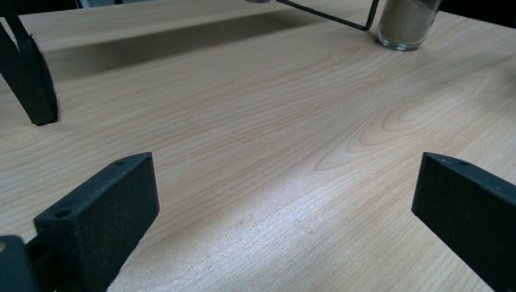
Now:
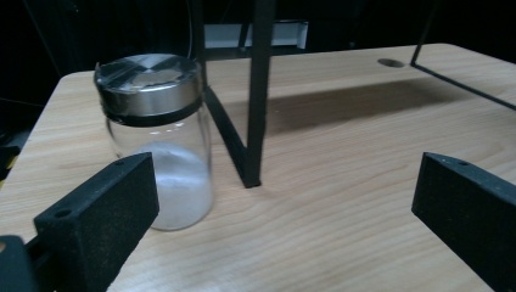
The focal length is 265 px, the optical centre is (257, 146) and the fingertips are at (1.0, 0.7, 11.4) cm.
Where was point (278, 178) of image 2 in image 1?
[83, 111]
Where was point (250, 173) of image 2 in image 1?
[36, 107]
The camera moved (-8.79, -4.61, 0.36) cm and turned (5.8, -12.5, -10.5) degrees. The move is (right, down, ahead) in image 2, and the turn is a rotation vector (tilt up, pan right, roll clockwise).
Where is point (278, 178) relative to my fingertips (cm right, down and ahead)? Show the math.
Same point in image 1: (83, 111)
Lens distortion: small
Without the rotation = (83, 111) rotated by (-5.8, 12.5, 10.5) degrees = (163, 118)
Parallax in x = 163 − 278 = -115 px
Pixels from centre = 163 − 257 = -94 px
Depth = (focal length × move right − pixels from centre × move ahead) / parallax = (265 × (-8.79) − (-94) × 0.36) / (-115) = (-2329.35 − (-33.84)) / (-115) = -2295.51 / (-115) = 20.0 cm
Right of the camera = (x − centre x) × depth / focal length = (278 − 257) × 20.0 / 265 = 1.6 cm
Down from the camera = (y − centre y) × depth / focal length = (178 − 146) × 20.0 / 265 = 2.4 cm
From the fingertips = (right, down, depth) − fingertips = (1.6, 2.4, 20.0) − (1.0, 0.7, 11.4) = (0.6, 1.7, 8.6) cm
Would closing now pinch that exact spot? no
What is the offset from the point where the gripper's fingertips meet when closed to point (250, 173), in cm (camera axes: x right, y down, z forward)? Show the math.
Same point in image 1: (36, 107)
Lens distortion: small
Without the rotation = (36, 107) rotated by (-5.8, 12.5, 10.5) degrees = (129, 108)
Parallax in x = 129 − 250 = -121 px
Pixels from centre = 129 − 257 = -128 px
Depth = (focal length × move right − pixels from centre × move ahead) / parallax = (265 × (-8.79) − (-128) × 0.36) / (-121) = (-2329.35 − (-46.08)) / (-121) = -2283.27 / (-121) = 18.9 cm
Right of the camera = (x − centre x) × depth / focal length = (250 − 257) × 18.9 / 265 = -0.5 cm
Down from the camera = (y − centre y) × depth / focal length = (173 − 146) × 18.9 / 265 = 1.9 cm
From the fingertips = (right, down, depth) − fingertips = (-0.5, 1.9, 18.9) − (1.0, 0.7, 11.4) = (-1.5, 1.2, 7.5) cm
Would closing now pinch that exact spot? no
